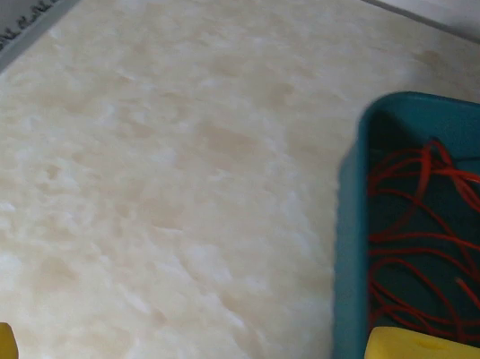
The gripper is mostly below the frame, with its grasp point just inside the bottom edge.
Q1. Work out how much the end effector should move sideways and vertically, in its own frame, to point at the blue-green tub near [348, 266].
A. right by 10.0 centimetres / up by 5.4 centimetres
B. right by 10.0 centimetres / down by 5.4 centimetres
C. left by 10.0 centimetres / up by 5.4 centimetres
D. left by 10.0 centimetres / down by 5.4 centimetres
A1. B

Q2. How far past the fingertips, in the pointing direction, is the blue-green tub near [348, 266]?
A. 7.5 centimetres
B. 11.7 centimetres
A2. B

